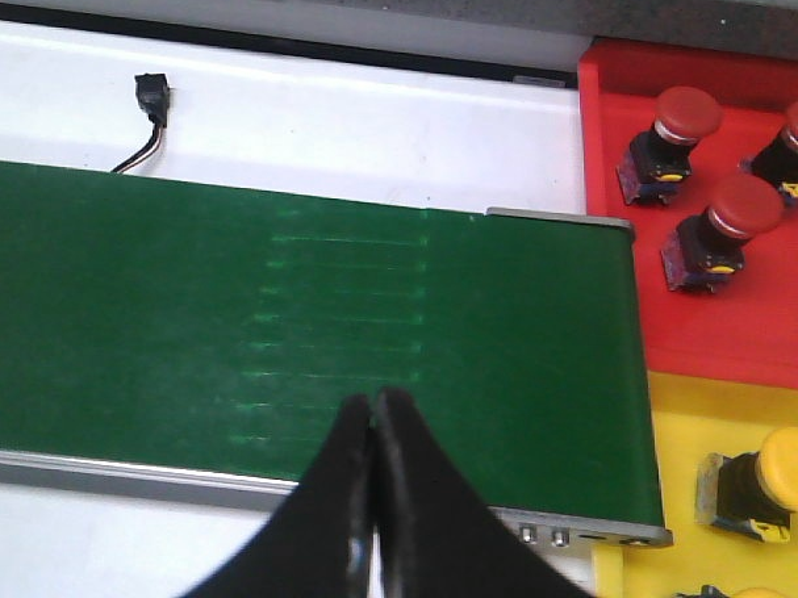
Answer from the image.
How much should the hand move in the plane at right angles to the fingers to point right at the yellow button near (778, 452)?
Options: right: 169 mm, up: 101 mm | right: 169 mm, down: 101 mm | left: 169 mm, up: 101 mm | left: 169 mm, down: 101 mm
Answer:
right: 169 mm, down: 101 mm
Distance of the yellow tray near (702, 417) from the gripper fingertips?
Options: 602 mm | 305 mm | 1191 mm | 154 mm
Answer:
305 mm
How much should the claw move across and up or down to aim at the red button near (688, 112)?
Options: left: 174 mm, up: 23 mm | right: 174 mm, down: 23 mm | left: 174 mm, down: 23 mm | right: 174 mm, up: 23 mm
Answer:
right: 174 mm, up: 23 mm
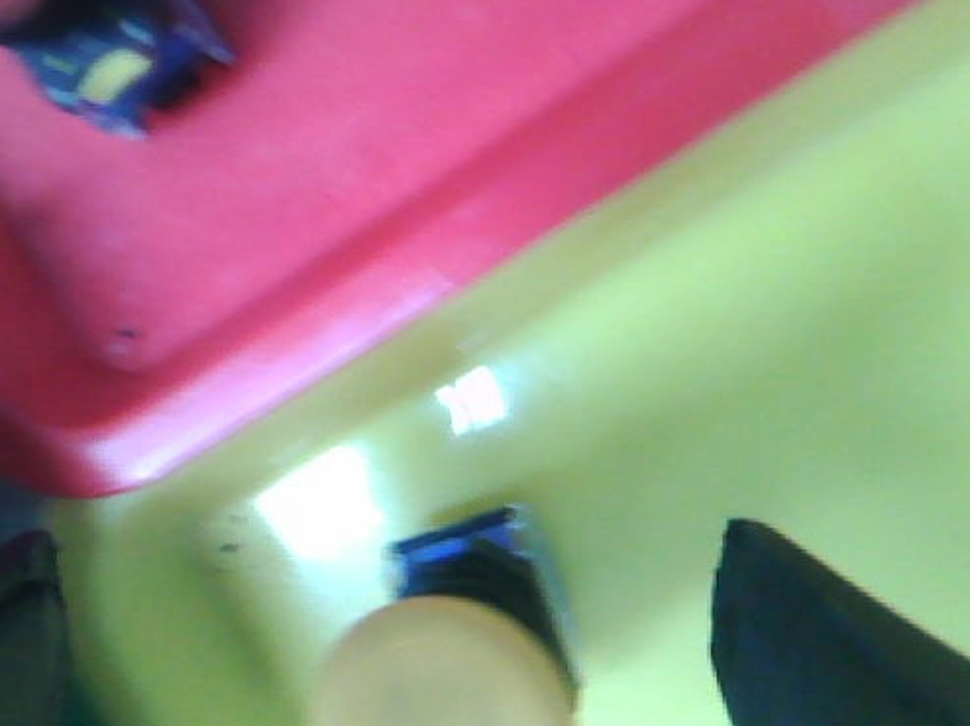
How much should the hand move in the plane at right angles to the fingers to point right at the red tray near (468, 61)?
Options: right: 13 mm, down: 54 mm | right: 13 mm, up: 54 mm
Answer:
right: 13 mm, up: 54 mm
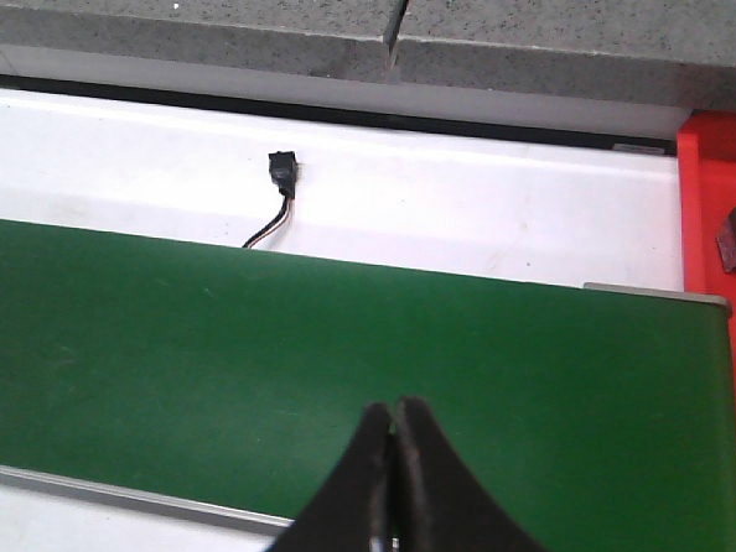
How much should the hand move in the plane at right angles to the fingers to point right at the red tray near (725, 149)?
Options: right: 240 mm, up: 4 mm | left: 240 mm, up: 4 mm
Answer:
right: 240 mm, up: 4 mm
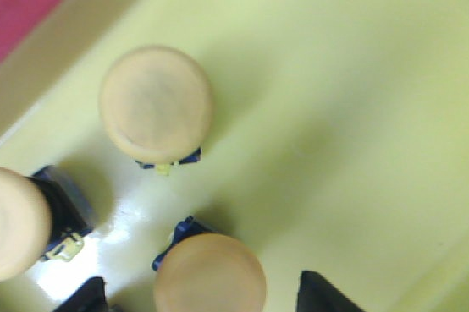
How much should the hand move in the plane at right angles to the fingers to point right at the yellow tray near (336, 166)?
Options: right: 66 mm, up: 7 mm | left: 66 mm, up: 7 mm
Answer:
right: 66 mm, up: 7 mm
